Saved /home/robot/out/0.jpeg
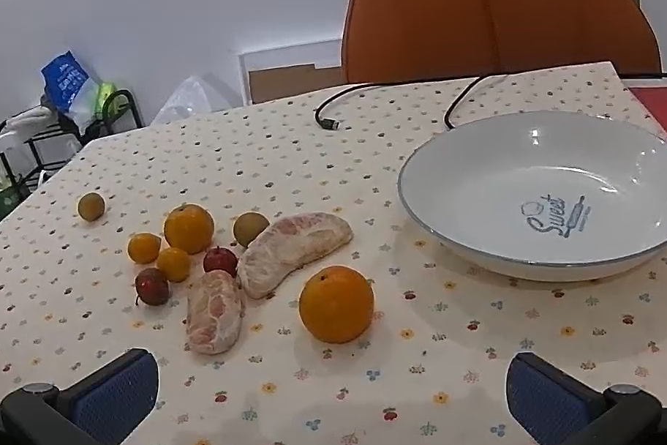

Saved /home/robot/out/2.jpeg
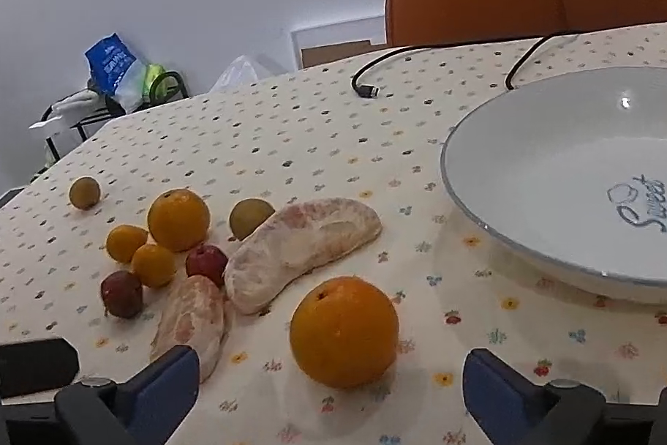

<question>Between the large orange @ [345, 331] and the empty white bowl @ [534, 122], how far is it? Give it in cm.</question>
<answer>18.3 cm</answer>
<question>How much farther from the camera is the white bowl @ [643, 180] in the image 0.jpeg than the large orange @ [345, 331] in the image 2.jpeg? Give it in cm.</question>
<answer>15.4 cm</answer>
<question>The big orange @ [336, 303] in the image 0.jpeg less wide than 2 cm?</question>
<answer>no</answer>
